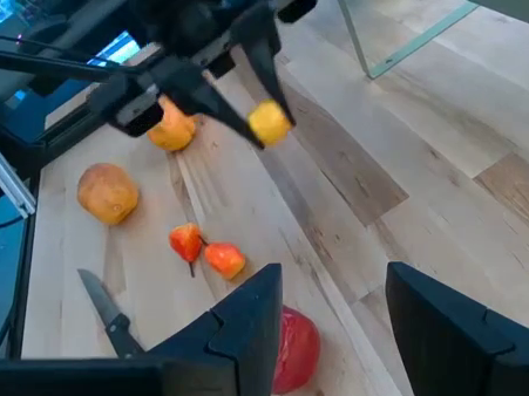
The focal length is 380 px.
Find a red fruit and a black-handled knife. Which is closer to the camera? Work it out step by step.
Red fruit: pixel (298, 357), depth ≈ 22.8 cm
Black-handled knife: pixel (115, 320), depth ≈ 34.7 cm
Comparison: 22.8 < 34.7
Answer: red fruit
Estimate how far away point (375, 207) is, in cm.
31.2
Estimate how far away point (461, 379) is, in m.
0.066
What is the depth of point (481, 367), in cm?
6.0
